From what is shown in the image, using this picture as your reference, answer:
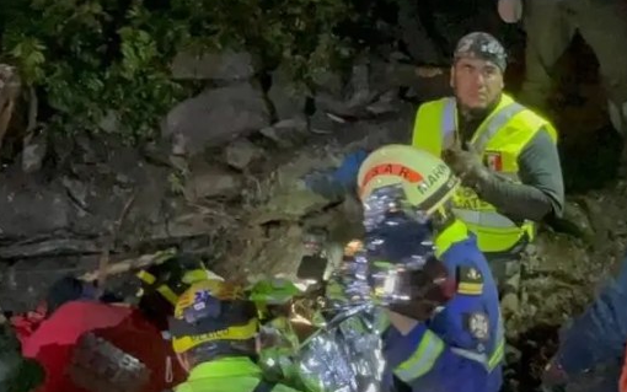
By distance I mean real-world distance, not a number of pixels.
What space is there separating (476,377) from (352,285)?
630mm

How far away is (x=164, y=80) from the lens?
22.6ft

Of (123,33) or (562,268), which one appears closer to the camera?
(562,268)

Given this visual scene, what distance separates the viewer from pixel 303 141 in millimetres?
6604

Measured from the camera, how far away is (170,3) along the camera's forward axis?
706 centimetres

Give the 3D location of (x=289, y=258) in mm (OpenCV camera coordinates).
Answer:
(-142, 381, 5675)

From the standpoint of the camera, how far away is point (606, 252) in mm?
5386

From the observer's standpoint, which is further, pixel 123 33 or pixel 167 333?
pixel 123 33

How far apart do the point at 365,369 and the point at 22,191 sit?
11.9 ft

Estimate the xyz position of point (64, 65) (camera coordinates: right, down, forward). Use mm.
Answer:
(-1772, -927, 6916)

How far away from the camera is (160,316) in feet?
14.4

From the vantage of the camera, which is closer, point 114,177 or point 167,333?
point 167,333

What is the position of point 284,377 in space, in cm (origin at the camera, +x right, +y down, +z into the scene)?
(-10, 67, 342)

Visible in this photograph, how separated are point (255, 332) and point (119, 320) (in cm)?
104

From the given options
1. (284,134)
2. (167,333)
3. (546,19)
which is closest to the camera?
(167,333)

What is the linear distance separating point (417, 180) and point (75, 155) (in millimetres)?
3879

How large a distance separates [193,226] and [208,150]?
68cm

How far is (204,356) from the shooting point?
126 inches

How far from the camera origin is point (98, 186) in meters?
6.81

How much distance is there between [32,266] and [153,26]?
1905 millimetres

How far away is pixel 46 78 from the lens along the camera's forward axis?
692 cm

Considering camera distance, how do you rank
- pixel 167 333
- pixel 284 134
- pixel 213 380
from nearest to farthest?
pixel 213 380 < pixel 167 333 < pixel 284 134

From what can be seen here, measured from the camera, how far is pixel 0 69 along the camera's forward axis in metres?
6.98
